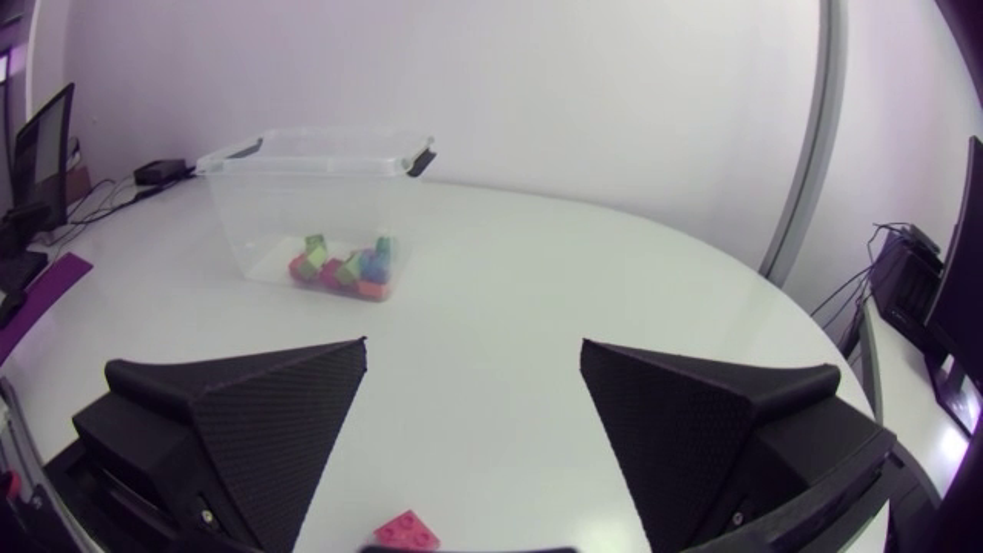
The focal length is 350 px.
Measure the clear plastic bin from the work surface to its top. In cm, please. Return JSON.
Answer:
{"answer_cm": 18.1}
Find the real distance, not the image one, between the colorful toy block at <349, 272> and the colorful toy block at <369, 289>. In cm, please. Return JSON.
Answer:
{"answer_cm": 3.2}
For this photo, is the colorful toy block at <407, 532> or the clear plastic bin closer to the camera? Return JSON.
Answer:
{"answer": "colorful toy block"}
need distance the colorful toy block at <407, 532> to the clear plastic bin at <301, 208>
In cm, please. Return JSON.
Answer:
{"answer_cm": 32.3}
